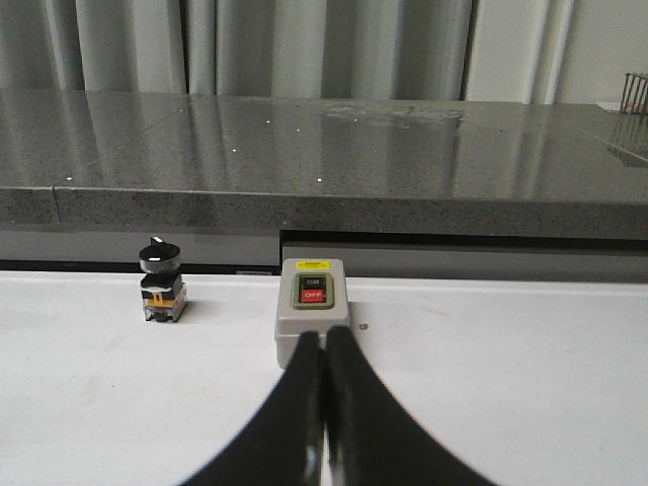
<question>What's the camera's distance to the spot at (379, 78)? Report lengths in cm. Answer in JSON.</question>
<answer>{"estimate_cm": 111.9}</answer>
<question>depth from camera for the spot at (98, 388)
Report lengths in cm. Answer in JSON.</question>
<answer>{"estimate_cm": 37.6}</answer>
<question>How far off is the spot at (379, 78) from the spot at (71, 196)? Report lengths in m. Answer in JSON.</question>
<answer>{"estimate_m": 0.788}</answer>
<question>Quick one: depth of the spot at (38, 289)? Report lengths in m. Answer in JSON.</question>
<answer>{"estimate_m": 0.505}</answer>
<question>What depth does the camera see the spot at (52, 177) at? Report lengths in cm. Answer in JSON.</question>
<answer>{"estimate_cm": 52.7}</answer>
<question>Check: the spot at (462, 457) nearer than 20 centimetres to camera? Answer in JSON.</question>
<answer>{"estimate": false}</answer>
